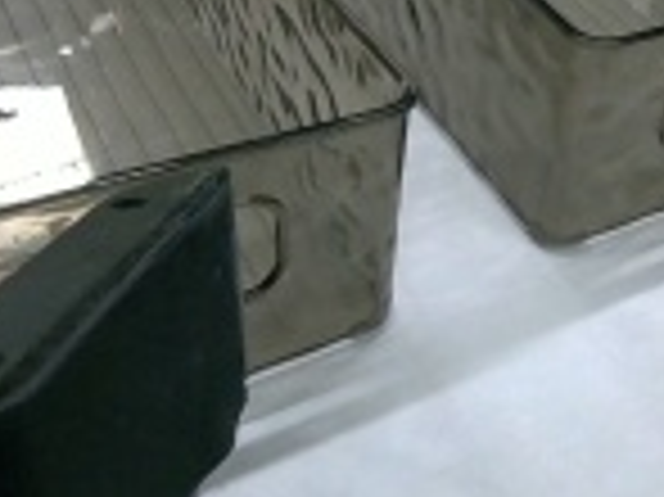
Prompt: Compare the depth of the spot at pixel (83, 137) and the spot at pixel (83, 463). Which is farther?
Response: The spot at pixel (83, 137)

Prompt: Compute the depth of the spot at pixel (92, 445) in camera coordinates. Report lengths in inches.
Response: About 2.9 inches

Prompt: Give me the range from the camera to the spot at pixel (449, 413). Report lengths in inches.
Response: About 10.0 inches

